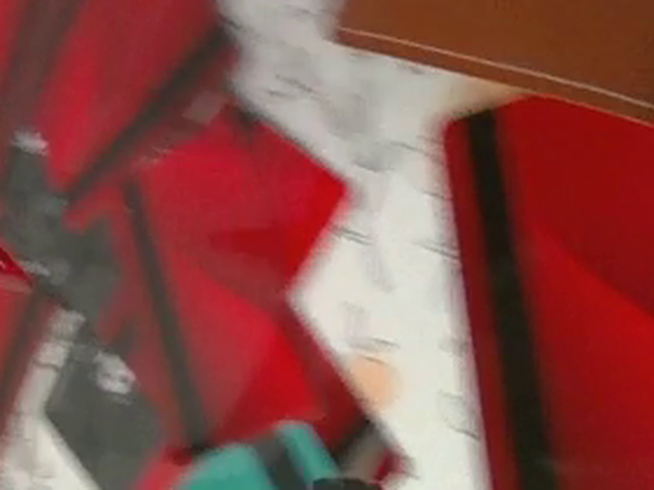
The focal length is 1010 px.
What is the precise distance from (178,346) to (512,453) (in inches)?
3.95

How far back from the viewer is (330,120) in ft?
0.862

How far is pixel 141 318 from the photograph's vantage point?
0.296 metres

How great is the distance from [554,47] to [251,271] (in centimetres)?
10.0

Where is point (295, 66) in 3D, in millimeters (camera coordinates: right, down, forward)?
(-9, -48, 271)

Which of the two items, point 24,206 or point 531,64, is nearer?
point 531,64

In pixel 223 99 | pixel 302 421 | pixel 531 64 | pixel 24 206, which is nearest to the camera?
pixel 531 64

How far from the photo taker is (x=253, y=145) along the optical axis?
277 millimetres

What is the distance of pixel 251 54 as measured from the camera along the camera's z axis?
281 mm

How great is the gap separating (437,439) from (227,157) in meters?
0.096

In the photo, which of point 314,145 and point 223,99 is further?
point 223,99

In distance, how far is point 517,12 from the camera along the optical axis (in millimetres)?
217

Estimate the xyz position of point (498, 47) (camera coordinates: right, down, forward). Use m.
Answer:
(0.034, -0.041, 0.218)

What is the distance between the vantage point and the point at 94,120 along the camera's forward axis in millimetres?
319

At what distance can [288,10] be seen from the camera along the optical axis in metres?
0.274

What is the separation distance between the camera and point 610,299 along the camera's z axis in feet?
0.709

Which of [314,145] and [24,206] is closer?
[314,145]

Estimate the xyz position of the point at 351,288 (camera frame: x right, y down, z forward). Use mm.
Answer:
(5, 10, 254)

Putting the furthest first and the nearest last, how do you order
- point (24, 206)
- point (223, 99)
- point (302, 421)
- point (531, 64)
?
1. point (24, 206)
2. point (223, 99)
3. point (302, 421)
4. point (531, 64)

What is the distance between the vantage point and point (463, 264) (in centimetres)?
23.6

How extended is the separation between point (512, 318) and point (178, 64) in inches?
5.04

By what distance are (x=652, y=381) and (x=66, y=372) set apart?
17.8cm

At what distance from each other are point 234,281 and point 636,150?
0.107 meters
